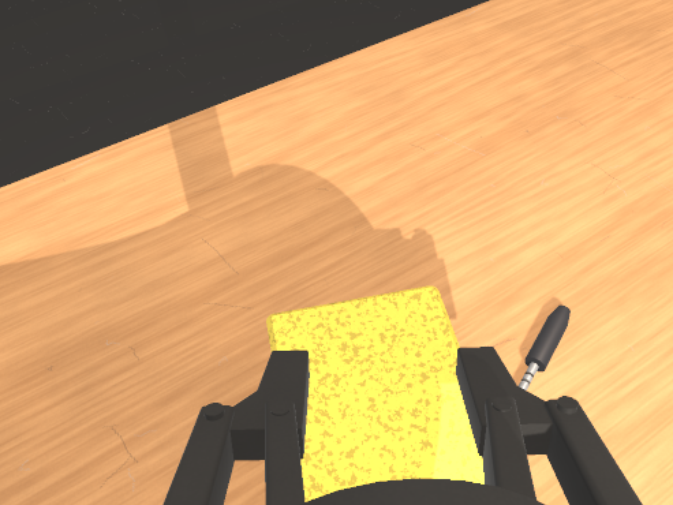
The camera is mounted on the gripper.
(1) please estimate depth for the plug at (545, 344)
Options: 239 millimeters | 346 millimeters
Solution: 239 millimeters
(2) depth check: the spot at pixel (508, 94) vs the spot at pixel (434, 425), which is farther
Options: the spot at pixel (434, 425) | the spot at pixel (508, 94)
Solution: the spot at pixel (508, 94)
(3) Could you check which is nearer to the camera, the sponge at (380, 391) or the spot at pixel (485, 314)?
Options: the sponge at (380, 391) | the spot at pixel (485, 314)
Solution: the sponge at (380, 391)
(4) How far is the plug at (545, 344) away from the sponge at (380, 391)?
Options: 81 millimeters | 145 millimeters
Solution: 81 millimeters
(5) Who's farther from the camera here, the spot at pixel (595, 47) or the spot at pixel (268, 53)?
Options: the spot at pixel (268, 53) | the spot at pixel (595, 47)
Solution: the spot at pixel (268, 53)
(6) Is the spot at pixel (115, 45) less than 1000 millimeters out from the lens?
Options: No | Yes
Solution: No
(7) 3100 millimeters: is the spot at pixel (32, 22) farther than that from the camera?
Options: Yes | No
Solution: No
